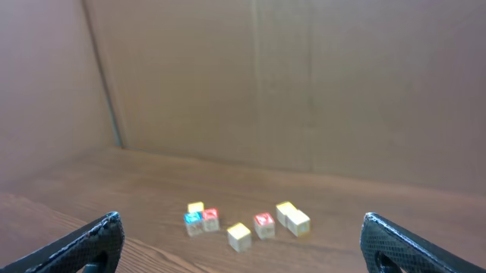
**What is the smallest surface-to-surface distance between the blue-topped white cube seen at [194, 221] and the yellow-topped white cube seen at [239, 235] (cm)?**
~6.3 centimetres.

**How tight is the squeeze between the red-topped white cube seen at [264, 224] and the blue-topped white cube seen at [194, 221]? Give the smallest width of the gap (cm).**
~10.0 centimetres.

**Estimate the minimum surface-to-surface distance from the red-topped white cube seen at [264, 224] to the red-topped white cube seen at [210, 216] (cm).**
~7.2 centimetres.

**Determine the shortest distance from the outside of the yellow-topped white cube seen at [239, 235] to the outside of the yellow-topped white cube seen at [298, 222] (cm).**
~7.4 centimetres.

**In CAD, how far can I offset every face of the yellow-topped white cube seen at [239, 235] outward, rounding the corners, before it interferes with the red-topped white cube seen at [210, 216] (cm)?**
~4.6 centimetres.

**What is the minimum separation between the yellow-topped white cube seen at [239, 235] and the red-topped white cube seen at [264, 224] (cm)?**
~2.0 centimetres.

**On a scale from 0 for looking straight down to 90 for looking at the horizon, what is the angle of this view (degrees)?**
~72 deg.

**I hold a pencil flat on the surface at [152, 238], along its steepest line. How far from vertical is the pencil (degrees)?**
~90 deg.

